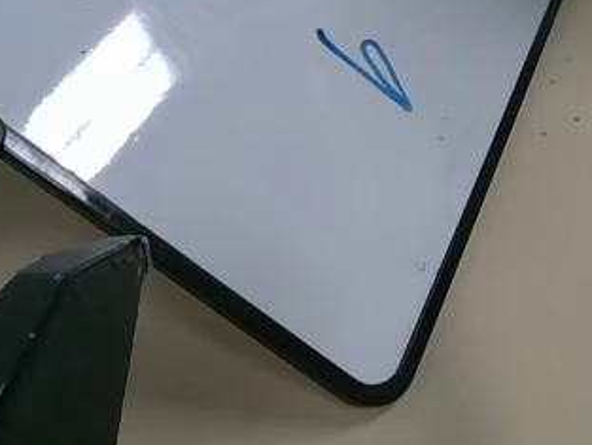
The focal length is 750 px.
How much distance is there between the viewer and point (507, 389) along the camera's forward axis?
0.18 meters

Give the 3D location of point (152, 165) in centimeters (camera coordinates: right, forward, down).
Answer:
(-3.2, 17.1, -1.3)

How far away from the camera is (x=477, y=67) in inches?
9.23

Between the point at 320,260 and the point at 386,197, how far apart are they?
0.095ft

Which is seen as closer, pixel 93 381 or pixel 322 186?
pixel 93 381

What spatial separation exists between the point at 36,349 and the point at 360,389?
4.55 inches

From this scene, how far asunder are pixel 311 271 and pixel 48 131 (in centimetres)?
6.7

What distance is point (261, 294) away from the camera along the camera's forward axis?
17.1 centimetres

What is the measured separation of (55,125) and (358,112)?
81mm

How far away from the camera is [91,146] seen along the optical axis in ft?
0.54

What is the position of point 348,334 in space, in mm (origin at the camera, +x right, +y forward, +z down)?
(13, 178, 26)

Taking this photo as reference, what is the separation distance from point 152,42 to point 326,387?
92mm

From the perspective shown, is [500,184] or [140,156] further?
[500,184]

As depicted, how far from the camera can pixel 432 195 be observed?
8.10 inches

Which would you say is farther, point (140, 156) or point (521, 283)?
point (521, 283)

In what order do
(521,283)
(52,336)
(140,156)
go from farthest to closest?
(521,283) → (140,156) → (52,336)

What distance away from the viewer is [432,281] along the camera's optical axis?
0.19m

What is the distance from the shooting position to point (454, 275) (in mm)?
198

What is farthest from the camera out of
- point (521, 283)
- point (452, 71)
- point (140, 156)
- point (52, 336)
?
point (452, 71)

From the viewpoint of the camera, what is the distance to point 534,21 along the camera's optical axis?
257 mm

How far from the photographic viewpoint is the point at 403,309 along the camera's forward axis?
0.19 meters

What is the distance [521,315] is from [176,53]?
110mm

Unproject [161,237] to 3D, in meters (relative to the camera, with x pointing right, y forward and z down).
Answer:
(-0.029, 0.165, 0.003)
